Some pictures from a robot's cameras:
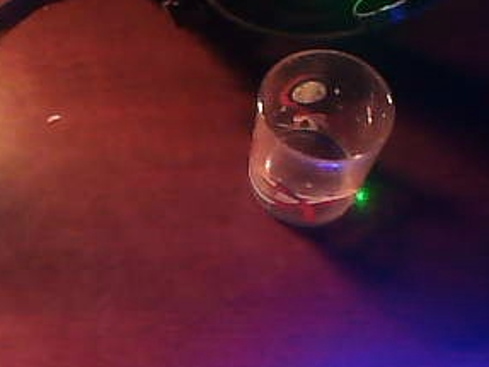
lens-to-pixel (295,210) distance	0.482 m.
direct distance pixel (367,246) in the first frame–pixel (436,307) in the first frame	0.057 m.
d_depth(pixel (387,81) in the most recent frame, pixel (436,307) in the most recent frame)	0.077 m.
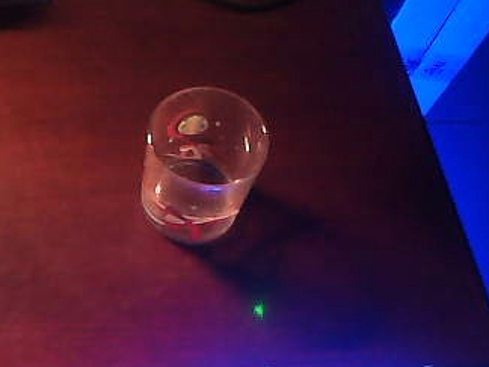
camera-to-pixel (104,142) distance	0.528 m.
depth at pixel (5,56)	0.547 m.
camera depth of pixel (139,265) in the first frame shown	0.481 m.
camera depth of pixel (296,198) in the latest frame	0.539 m.
